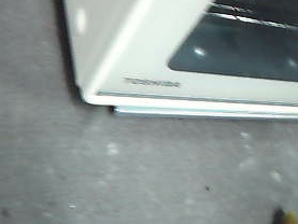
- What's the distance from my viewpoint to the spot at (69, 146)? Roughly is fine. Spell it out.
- Thirty-five centimetres.
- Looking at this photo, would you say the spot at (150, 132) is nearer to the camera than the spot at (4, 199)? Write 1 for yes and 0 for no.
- 0
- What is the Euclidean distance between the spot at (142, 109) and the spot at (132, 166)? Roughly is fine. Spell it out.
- Four centimetres.
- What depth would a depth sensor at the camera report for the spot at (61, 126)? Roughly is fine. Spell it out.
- Thirty-six centimetres.
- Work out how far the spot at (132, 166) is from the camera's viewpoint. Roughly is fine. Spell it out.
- Thirty-six centimetres.
